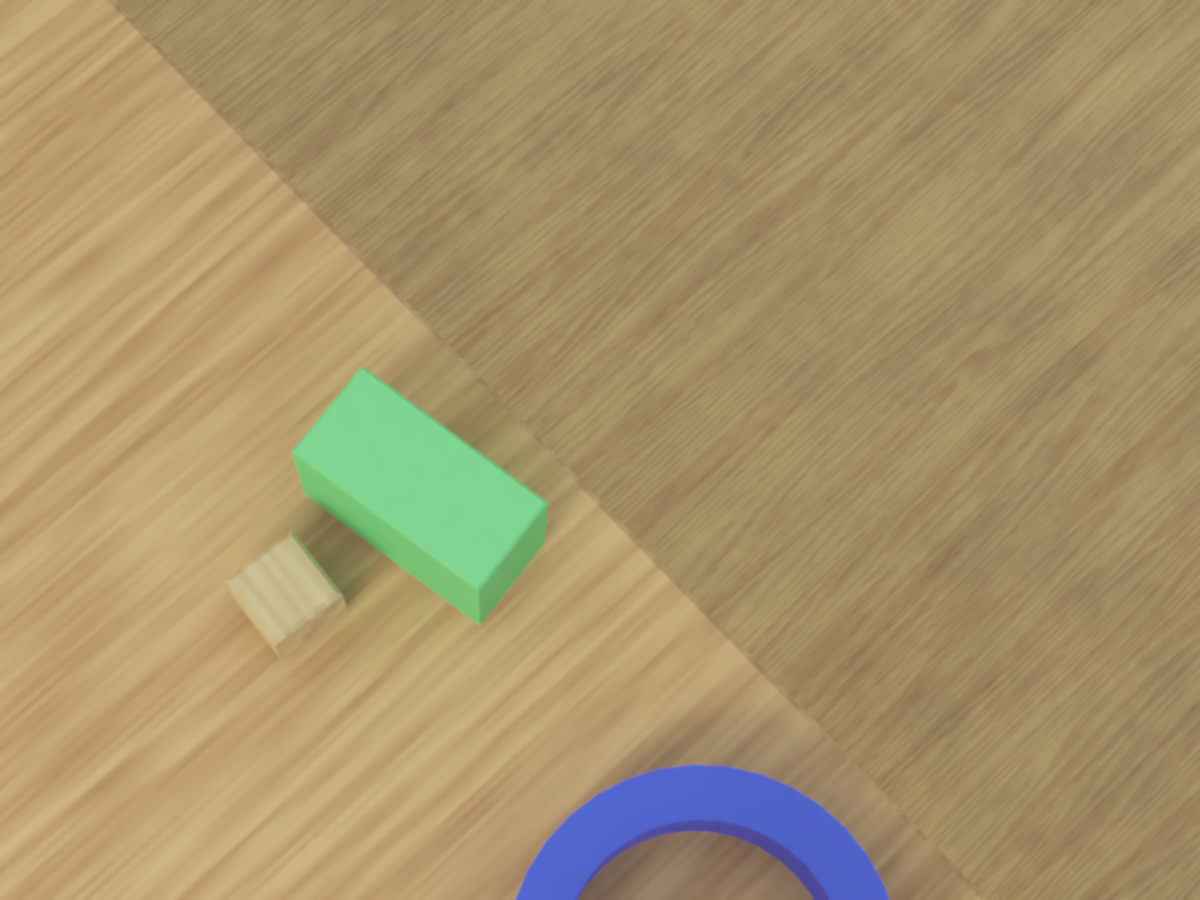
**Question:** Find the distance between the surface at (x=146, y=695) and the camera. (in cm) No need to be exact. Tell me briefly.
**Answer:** Roughly 66 cm from the viewpoint.

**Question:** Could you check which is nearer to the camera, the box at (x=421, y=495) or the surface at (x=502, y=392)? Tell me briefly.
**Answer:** The nearer one is the box at (x=421, y=495).

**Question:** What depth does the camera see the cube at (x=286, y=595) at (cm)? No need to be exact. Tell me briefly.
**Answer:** Close to 65 cm.

